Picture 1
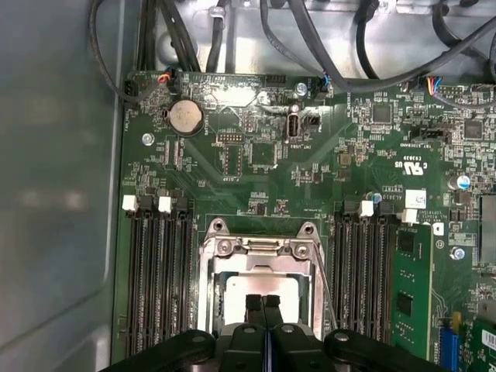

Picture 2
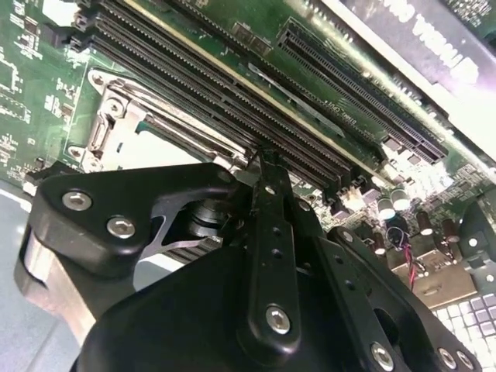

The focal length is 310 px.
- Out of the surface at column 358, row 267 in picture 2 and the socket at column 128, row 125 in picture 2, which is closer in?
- the surface at column 358, row 267 in picture 2
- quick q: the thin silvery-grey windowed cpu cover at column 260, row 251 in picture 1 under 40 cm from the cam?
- yep
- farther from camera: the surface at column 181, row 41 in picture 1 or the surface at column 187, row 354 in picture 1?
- the surface at column 181, row 41 in picture 1
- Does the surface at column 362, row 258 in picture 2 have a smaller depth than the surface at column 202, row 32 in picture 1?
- yep
